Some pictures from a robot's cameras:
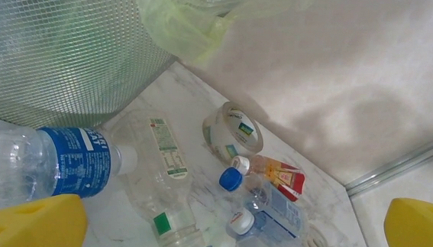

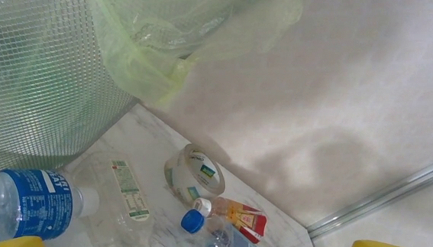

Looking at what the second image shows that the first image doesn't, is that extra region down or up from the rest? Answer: up
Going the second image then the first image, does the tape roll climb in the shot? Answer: yes
